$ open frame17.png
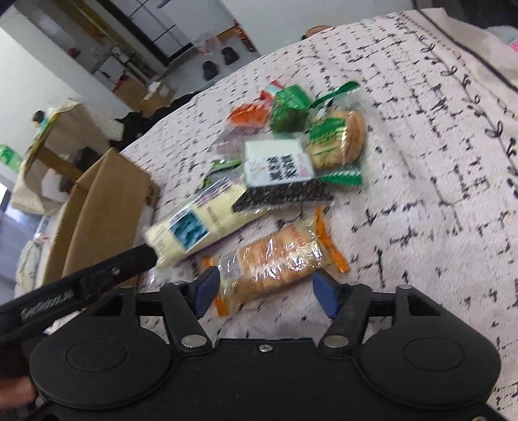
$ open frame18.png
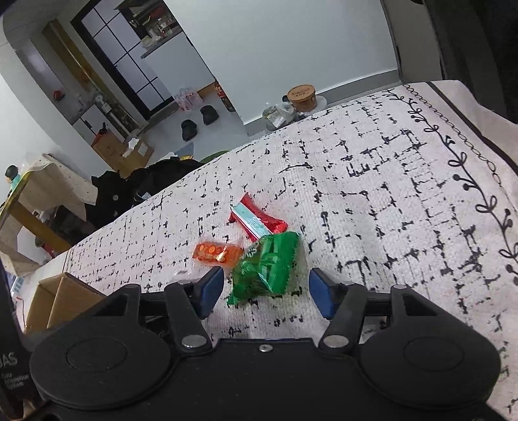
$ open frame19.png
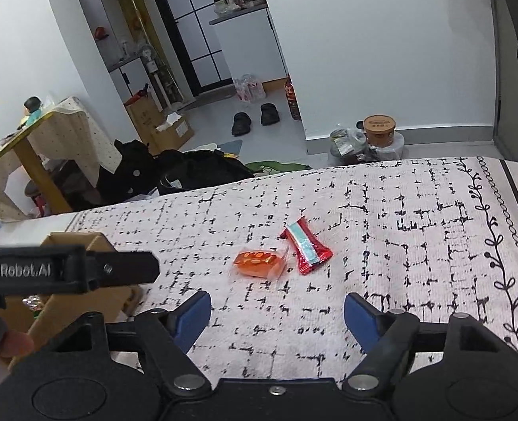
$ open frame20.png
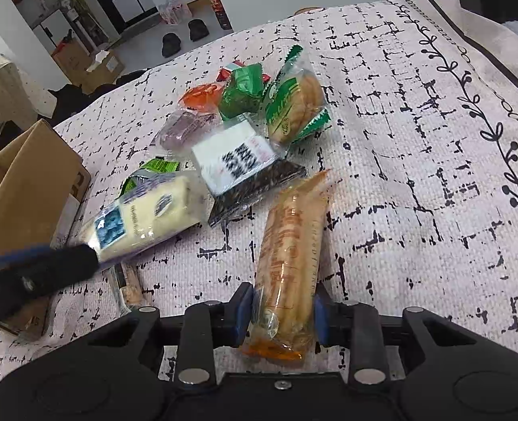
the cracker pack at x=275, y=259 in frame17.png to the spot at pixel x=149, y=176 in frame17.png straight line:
23 cm.
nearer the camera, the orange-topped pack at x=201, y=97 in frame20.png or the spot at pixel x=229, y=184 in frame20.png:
The spot at pixel x=229, y=184 in frame20.png.
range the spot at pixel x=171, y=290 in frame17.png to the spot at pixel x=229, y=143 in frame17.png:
18 cm.
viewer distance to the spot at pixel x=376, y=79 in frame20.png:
22 cm.
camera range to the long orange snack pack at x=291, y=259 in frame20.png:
13 cm.
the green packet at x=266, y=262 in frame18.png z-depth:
16 cm.
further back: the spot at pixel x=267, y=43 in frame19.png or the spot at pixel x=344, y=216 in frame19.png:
The spot at pixel x=267, y=43 in frame19.png.
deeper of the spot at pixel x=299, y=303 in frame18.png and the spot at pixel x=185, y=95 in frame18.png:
The spot at pixel x=185, y=95 in frame18.png.
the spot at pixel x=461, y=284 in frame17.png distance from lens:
10 cm.
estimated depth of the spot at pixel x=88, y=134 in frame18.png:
199 cm.
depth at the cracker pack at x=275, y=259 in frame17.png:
17 cm.
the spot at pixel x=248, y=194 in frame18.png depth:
24 cm.
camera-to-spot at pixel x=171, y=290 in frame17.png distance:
9 cm.
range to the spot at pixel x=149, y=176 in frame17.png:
30 cm.
